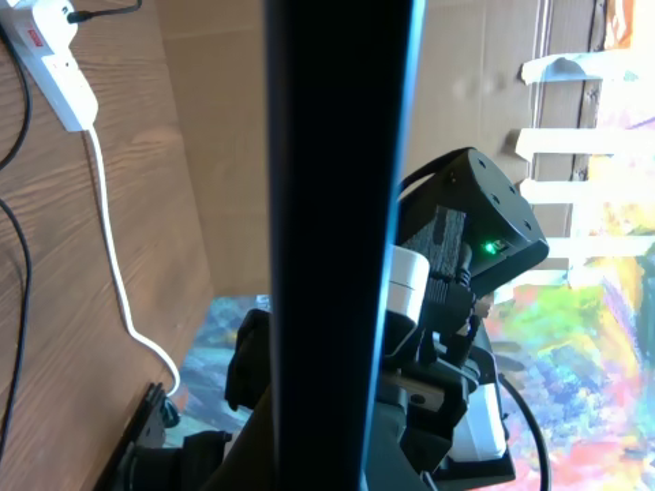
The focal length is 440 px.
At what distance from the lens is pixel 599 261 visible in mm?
1080

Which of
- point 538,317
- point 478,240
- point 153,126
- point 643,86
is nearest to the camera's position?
point 478,240

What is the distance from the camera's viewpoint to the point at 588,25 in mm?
868

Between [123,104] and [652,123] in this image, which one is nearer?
[123,104]

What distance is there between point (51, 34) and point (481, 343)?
484mm

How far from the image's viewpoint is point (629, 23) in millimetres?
870

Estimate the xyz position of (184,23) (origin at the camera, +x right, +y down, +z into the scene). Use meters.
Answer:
(-0.285, -0.443, 0.866)

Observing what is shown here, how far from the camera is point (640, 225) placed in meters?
1.044

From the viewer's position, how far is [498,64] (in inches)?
35.10

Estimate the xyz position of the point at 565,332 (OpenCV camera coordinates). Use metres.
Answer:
(0.603, 0.220, 1.163)

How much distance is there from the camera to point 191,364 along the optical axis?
3.790ft

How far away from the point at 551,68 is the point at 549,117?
0.095 meters

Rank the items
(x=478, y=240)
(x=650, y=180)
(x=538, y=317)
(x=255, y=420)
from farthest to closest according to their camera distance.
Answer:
(x=538, y=317), (x=650, y=180), (x=478, y=240), (x=255, y=420)

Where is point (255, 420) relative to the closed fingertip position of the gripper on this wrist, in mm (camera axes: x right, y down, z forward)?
(-5, -4, -21)

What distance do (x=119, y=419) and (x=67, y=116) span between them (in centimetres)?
40.5

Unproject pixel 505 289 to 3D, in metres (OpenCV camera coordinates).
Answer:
(0.431, 0.108, 1.107)

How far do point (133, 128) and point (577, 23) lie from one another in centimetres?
84.0

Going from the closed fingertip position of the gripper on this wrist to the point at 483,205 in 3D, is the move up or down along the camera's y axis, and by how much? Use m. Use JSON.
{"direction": "up", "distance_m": 0.053}

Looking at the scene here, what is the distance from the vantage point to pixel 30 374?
0.430 meters

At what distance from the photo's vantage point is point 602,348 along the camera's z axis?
1.183 m

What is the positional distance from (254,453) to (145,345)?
2.278ft

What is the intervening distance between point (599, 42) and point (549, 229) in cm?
38.8

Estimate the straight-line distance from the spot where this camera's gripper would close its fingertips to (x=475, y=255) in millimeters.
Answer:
156

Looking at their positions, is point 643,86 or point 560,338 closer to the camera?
point 643,86

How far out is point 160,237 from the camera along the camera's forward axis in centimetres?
77.8

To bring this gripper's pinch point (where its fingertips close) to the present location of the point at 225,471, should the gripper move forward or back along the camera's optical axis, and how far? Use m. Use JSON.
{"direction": "back", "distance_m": 0.036}

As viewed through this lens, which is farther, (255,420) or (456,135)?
(456,135)
